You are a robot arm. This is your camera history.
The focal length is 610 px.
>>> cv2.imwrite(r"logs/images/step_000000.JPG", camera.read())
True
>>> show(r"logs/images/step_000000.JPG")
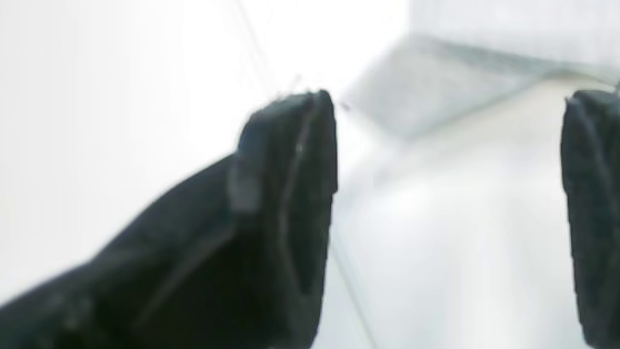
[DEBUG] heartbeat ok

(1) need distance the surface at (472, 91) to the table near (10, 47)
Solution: Somewhere around 194 millimetres.
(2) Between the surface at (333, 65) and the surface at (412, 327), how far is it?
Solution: Just about 108 millimetres.
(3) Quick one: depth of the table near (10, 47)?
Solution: About 287 millimetres from the camera.
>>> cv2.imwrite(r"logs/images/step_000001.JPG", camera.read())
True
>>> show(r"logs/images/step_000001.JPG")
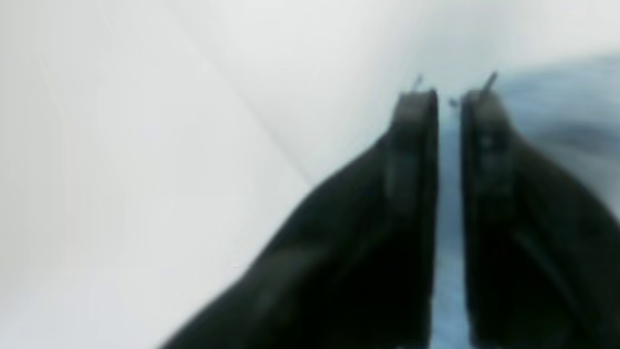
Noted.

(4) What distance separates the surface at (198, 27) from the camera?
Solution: 242 millimetres or so.
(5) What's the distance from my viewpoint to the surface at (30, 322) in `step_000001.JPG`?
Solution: About 270 millimetres.
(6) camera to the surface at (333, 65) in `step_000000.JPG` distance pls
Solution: Roughly 248 millimetres.
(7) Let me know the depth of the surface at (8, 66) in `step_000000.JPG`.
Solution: Around 284 millimetres.
